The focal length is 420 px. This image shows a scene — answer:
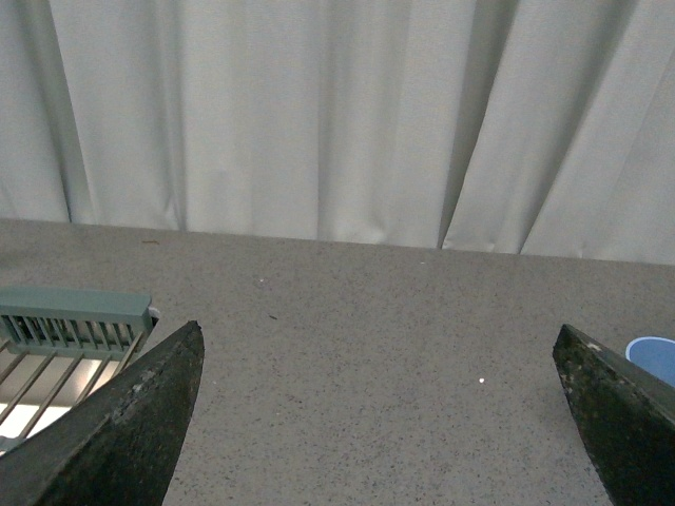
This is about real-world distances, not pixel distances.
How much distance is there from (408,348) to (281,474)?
7.80 inches

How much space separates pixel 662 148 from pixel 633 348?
36.1 cm

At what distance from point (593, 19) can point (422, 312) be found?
15.72 inches

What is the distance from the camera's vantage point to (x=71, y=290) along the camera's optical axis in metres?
0.484

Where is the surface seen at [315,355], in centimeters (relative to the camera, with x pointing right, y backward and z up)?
(-2.3, -45.9, -10.5)

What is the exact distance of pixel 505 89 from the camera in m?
0.510

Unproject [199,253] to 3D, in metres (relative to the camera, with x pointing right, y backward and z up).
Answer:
(-0.199, -0.609, 0.009)

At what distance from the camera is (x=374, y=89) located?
0.534 meters

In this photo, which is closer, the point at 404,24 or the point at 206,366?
the point at 206,366

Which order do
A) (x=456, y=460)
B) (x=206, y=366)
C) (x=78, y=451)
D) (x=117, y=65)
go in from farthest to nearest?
1. (x=117, y=65)
2. (x=206, y=366)
3. (x=456, y=460)
4. (x=78, y=451)

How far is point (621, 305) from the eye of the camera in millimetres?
573

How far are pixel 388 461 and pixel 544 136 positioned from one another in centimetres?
46.2

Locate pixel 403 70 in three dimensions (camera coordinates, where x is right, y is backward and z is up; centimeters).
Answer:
(8.2, -51.6, 23.3)

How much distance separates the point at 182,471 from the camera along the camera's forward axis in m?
0.344

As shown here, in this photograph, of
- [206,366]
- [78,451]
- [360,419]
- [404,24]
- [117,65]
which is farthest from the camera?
[117,65]

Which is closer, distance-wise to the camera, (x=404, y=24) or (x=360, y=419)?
(x=360, y=419)

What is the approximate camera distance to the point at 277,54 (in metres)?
0.511

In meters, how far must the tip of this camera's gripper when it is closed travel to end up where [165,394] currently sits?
0.047

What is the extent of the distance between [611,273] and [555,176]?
181 millimetres

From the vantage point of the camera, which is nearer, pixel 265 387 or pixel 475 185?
pixel 265 387

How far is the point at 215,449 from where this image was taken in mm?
362

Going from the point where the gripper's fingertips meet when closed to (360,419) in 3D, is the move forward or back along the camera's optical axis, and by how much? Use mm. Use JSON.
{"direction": "forward", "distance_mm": 295}

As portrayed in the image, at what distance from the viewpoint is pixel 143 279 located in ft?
1.820

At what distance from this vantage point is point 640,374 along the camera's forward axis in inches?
3.10

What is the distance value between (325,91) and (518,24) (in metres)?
0.237

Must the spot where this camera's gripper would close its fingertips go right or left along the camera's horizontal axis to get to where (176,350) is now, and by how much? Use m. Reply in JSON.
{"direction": "left", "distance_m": 0.041}

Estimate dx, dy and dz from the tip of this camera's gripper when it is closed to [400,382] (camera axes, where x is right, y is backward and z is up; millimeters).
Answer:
(57, -336, -106)
